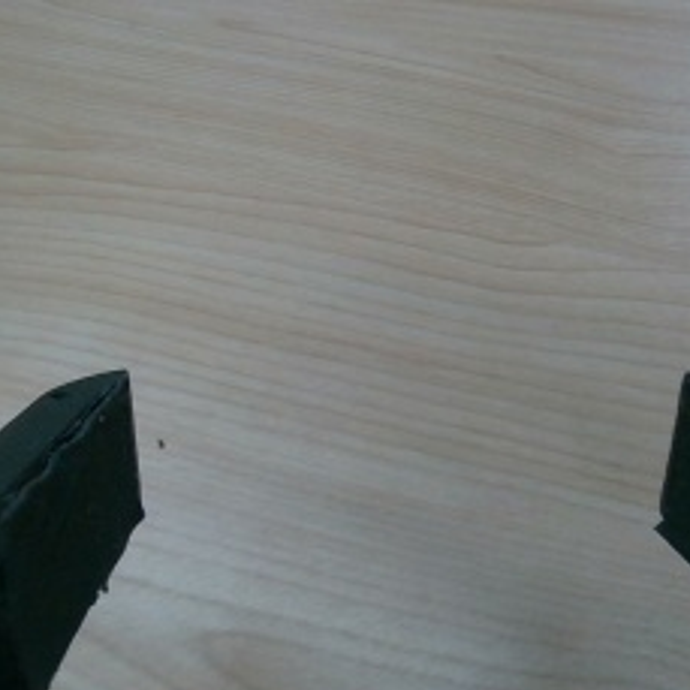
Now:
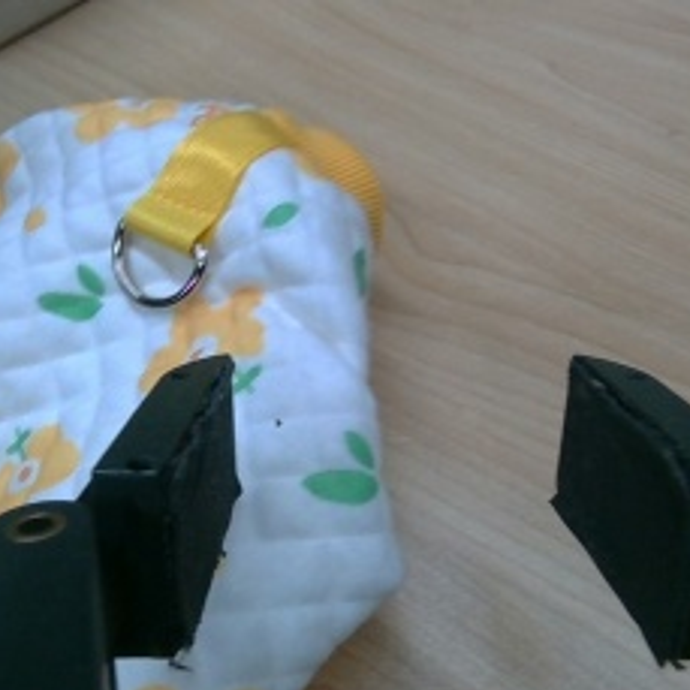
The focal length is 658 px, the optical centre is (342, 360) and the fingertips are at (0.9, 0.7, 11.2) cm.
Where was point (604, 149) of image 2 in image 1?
[77, 45]
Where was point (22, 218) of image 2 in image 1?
out of view
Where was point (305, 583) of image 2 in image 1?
out of view
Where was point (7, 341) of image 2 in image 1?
out of view
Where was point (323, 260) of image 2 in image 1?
out of view
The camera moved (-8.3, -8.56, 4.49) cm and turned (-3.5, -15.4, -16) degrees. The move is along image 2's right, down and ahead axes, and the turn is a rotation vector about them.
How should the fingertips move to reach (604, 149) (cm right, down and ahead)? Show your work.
In image 1: (77, 45)
Lens distortion: small
Without the rotation = (77, 45) rotated by (3.5, 15.4, 16) degrees = (357, -24)
Shift in x = 357 - 604 = -247 px
Pixels from centre = 357 - 342 = 15 px
Depth = (focal length × move right - pixels from centre × move ahead) / shift = (658 × (-8.3) - 15 × 4.49) / (-247) = (-5461.4 - 67.35) / (-247) = -5528.75 / (-247) = 22.4 cm
Right of the camera = (x - centre x) × depth / focal length = (604 - 342) × 22.4 / 658 = 8.9 cm
Down from the camera = (y - centre y) × depth / focal length = (149 - 360) × 22.4 / 658 = -7.2 cm
Offset = (right, down, depth) - fingertips = (8.9, -7.2, 22.4) - (0.9, 0.7, 11.2) = (8.0, -7.9, 11.2) cm
Would closing now pinch that exact spot? no
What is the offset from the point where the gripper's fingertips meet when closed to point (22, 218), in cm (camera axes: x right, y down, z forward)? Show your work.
In image 1: out of view, so can't triangulate
Depth ≈ 15.5 cm
Right of the camera = (x - centre x) × depth / focal length = (22 - 342) × 15.5 / 658 = -7.5 cm
Down from the camera = (y - centre y) × depth / focal length = (218 - 360) × 15.5 / 658 = -3.3 cm
Offset = (right, down, depth) - fingertips = (-7.5, -3.3, 15.5) - (0.9, 0.7, 11.2) = (-8.4, -4.0, 4.3) cm
Would closing now pinch that exact spot? no
